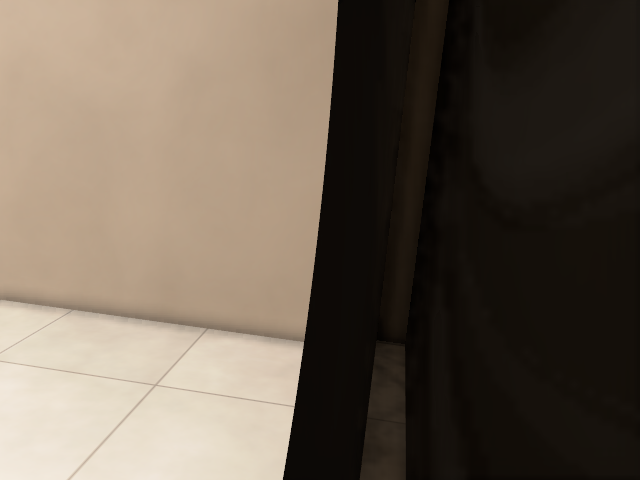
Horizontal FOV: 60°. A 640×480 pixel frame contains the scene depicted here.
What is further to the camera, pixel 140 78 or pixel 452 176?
pixel 140 78

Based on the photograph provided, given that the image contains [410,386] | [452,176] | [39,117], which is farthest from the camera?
[39,117]

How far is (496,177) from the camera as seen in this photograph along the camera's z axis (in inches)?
12.66

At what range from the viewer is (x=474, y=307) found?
0.346 metres

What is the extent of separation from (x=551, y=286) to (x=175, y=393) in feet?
2.623

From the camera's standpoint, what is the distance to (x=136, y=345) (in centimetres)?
104.7

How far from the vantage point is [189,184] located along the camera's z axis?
1088 mm

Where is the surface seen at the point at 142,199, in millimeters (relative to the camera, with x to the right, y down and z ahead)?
(-357, -81, 1110)

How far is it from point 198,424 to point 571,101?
2.443 ft

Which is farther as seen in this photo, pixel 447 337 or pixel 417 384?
pixel 417 384

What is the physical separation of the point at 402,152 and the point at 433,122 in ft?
0.264

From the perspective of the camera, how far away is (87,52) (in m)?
1.060

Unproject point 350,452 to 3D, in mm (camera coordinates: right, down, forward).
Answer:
(6, 39, 101)

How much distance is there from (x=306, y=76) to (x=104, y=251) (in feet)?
1.805

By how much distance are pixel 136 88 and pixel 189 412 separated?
0.617 metres

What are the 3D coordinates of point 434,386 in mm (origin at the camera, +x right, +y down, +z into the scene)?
(107, 138, 518)

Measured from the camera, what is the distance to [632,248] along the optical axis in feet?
0.432

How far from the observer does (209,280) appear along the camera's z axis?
1.127 m

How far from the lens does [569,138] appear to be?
0.191 m

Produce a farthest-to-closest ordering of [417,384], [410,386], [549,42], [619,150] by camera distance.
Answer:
[410,386] > [417,384] > [549,42] > [619,150]

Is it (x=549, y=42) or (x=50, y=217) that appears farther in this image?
(x=50, y=217)

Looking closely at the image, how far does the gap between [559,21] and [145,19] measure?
968 millimetres

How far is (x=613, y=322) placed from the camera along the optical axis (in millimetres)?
138
